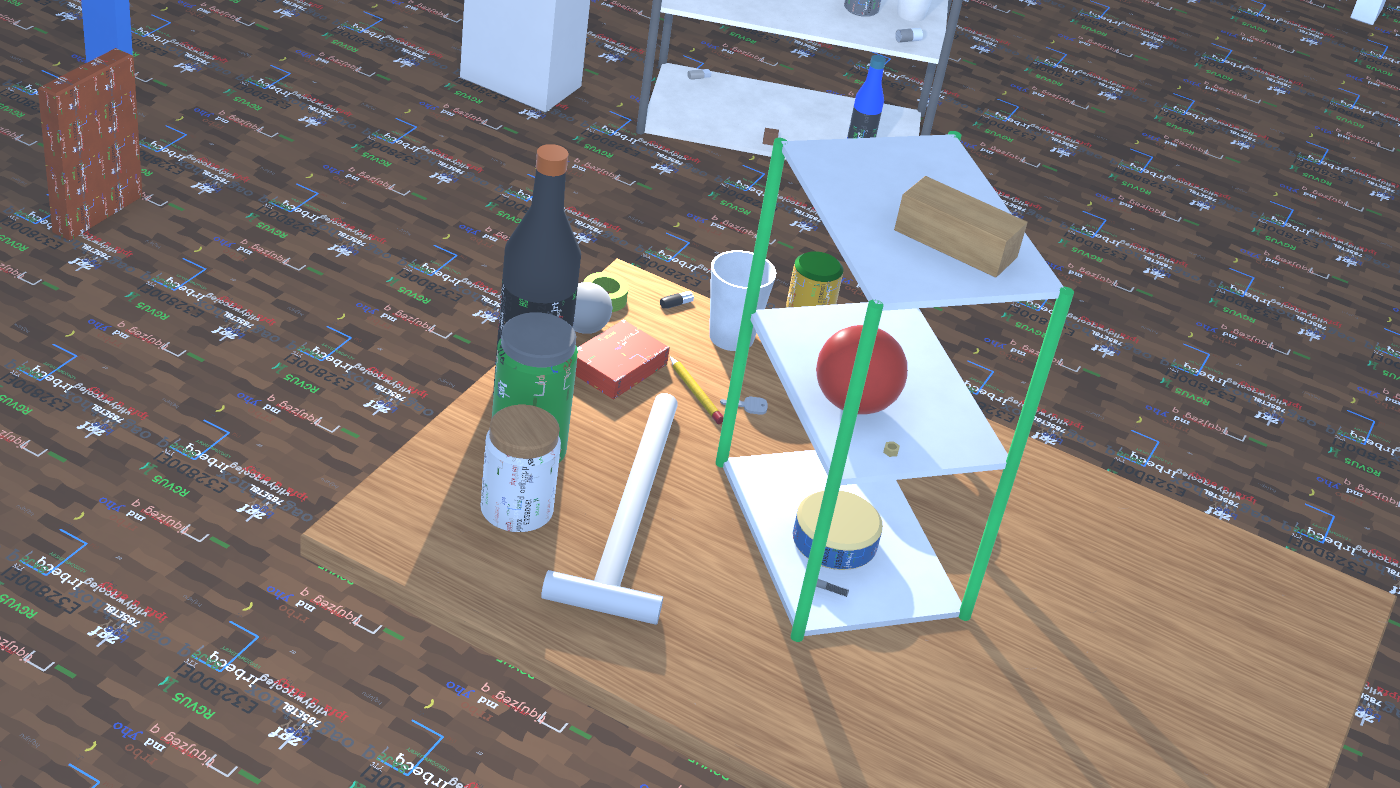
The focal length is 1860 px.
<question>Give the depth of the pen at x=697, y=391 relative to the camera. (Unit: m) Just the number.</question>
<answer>1.99</answer>
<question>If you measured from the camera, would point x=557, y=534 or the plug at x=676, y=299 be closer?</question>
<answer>point x=557, y=534</answer>
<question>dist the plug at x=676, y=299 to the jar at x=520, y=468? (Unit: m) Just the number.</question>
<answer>0.44</answer>
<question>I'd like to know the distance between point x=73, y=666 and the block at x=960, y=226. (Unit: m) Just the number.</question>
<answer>1.62</answer>
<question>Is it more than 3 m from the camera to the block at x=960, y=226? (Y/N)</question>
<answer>N</answer>
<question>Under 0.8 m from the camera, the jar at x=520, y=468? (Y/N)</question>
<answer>N</answer>
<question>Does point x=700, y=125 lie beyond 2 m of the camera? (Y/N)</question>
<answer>Y</answer>
